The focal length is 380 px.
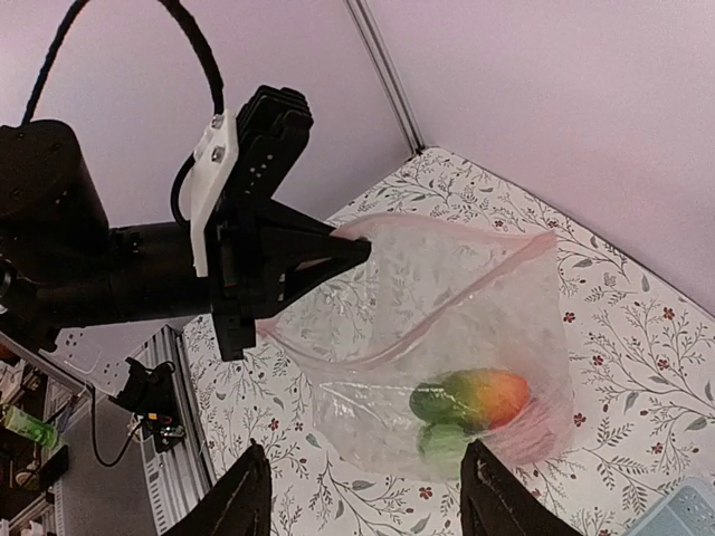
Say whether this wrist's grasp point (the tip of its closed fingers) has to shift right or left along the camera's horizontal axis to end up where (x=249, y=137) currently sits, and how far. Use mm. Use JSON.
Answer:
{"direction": "left", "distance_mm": 46}

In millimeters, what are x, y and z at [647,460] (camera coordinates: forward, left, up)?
(301, -322, -218)

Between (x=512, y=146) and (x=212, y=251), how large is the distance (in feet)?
1.831

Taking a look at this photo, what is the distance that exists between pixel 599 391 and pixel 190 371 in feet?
2.289

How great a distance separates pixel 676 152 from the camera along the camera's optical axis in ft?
1.007

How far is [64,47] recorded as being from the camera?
0.432 metres

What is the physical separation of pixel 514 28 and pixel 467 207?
1.089 feet

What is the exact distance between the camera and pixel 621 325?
413mm

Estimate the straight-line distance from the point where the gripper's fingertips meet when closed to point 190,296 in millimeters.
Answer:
141

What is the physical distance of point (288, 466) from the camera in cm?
48.3

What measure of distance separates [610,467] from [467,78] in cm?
59.7

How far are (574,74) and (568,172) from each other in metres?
0.170

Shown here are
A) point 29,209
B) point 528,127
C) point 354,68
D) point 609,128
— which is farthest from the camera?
point 354,68

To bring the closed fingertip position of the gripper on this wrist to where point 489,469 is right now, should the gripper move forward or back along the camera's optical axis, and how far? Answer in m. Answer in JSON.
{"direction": "back", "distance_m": 0.020}

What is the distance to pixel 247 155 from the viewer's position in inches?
5.85

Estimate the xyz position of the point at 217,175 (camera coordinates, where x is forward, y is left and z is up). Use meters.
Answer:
(0.148, 0.059, 0.037)

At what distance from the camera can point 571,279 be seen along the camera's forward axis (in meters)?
0.489

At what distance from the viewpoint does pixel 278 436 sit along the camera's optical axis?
521 mm

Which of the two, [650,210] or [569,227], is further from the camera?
[569,227]

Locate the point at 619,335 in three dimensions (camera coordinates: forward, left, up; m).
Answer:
(0.406, -0.336, -0.090)

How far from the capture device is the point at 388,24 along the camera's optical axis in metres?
0.626

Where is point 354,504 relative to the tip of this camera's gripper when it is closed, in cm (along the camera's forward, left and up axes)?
(32.1, 0.7, -24.7)

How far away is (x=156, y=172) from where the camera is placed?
64.0cm

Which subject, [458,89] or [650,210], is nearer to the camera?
[650,210]

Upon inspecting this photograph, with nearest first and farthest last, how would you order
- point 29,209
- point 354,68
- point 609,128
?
point 29,209 → point 609,128 → point 354,68

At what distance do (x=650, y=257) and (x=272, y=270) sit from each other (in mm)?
524
